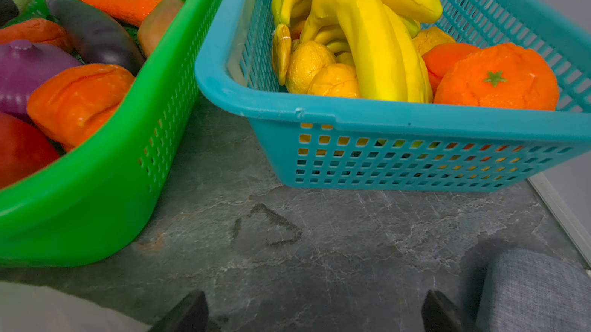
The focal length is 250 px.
Q1. Suppose a robot must pull the grey cloth near (548, 315), not push it, so it ends up further off-centre in the image. Which side of the grey cloth near (548, 315) should the gripper hold, right or left?
(A) left
(B) right
A1. B

Q2. Does dragging the grey cloth near (548, 315) leftward take it away from the middle of the image?
(A) yes
(B) no
A2. B

